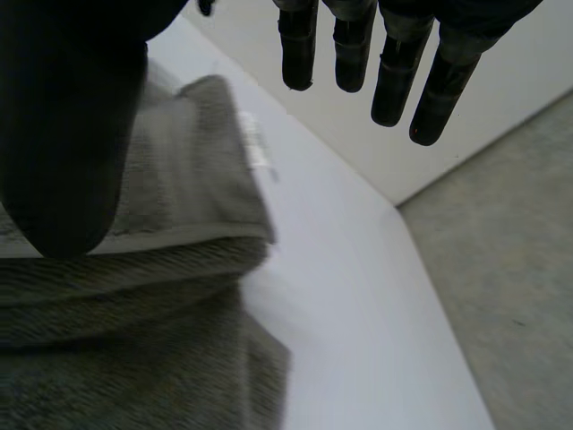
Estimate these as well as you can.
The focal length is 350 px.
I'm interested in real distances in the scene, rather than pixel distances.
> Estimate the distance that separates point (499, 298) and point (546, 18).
475mm
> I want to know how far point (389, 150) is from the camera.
741mm
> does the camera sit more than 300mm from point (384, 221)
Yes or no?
yes
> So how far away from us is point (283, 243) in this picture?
390mm
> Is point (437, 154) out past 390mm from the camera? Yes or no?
yes
